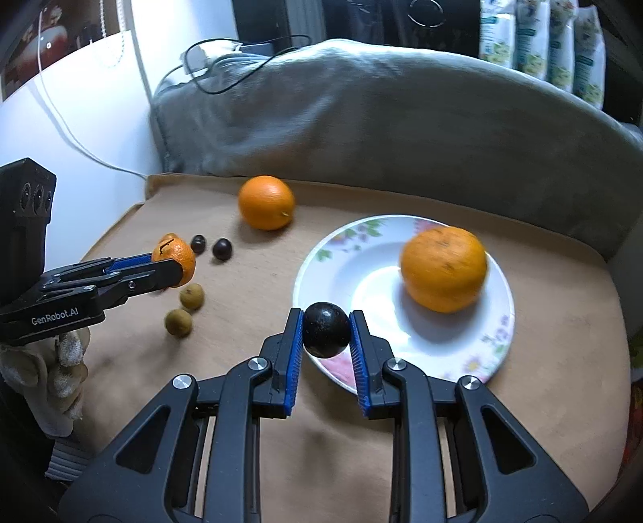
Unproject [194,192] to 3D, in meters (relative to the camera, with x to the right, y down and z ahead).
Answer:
(-0.233, -0.112, 0.397)

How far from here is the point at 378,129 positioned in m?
0.236

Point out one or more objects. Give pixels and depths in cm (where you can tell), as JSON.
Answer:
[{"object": "larger mandarin", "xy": [444, 269], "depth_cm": 15.8}, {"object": "small dark round fruit", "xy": [327, 330], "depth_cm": 10.7}, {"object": "dark cable", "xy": [253, 71]}, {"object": "gray blanket", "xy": [381, 121], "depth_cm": 22.9}]

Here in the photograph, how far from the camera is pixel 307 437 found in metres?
0.138

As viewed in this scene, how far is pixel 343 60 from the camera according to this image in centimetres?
20.2

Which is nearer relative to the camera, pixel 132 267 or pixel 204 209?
pixel 132 267

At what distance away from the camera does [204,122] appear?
0.327 metres

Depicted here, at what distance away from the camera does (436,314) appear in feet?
0.623

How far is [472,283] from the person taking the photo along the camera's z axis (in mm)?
153

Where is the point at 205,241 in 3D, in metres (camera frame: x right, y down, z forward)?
(-0.150, -0.016, 0.291)

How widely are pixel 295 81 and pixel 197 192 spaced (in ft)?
0.867

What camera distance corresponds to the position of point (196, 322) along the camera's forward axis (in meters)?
0.218

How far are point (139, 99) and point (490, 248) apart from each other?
64.6 centimetres

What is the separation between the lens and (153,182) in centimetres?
41.8

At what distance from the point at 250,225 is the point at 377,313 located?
196 mm

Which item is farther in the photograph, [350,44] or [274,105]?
[274,105]

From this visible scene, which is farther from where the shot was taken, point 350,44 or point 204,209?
point 204,209

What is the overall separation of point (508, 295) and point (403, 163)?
178 millimetres
